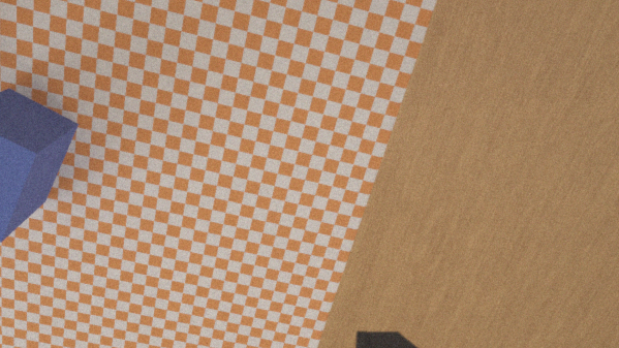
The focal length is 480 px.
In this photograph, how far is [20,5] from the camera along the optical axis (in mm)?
326

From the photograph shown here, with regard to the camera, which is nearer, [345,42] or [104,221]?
[345,42]

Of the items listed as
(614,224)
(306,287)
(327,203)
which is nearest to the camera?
(327,203)

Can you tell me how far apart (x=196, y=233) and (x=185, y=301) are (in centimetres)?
7.2

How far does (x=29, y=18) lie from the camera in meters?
0.329

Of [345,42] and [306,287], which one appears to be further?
[306,287]

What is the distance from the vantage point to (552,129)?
4.391 feet

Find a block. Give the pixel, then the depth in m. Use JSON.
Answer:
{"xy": [16, 159], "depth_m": 0.305}

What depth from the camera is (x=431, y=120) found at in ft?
4.348

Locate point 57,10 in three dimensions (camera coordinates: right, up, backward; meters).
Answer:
(-0.173, 0.112, -0.328)

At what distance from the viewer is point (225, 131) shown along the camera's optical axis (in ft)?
1.192

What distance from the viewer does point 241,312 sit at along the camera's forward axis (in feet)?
1.420

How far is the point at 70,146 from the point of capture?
0.367 metres

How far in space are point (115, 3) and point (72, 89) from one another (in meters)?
0.072

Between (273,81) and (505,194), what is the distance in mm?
1237

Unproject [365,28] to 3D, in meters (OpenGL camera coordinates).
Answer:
(0.039, 0.101, -0.334)

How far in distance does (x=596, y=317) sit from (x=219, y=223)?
5.418ft

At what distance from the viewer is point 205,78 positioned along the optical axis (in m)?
0.347
